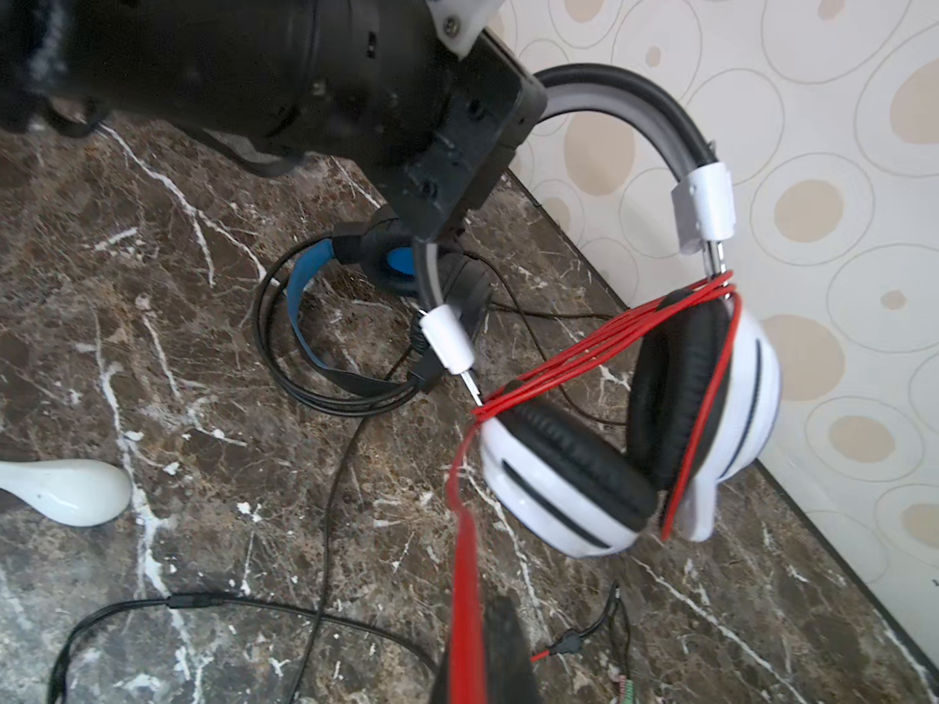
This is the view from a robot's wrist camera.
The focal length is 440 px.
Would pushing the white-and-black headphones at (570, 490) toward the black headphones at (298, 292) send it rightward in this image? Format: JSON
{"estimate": "no"}
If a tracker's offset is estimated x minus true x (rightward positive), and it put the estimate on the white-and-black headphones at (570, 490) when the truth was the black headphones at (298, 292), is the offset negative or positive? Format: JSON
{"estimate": "positive"}
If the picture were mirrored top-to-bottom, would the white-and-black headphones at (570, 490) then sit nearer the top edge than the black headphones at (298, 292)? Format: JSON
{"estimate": "yes"}
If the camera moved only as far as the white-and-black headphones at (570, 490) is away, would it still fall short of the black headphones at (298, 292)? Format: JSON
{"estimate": "yes"}
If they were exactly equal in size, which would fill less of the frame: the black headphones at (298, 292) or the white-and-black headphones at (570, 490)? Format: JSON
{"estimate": "the black headphones"}
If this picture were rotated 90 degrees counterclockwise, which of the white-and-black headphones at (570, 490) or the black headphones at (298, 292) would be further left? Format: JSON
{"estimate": "the black headphones"}
